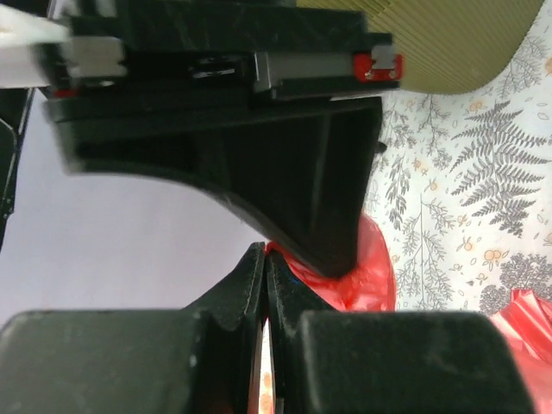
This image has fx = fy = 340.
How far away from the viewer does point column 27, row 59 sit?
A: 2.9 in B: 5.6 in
A
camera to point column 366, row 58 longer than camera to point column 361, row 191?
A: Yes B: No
B
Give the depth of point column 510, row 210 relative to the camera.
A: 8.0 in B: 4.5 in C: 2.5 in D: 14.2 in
D
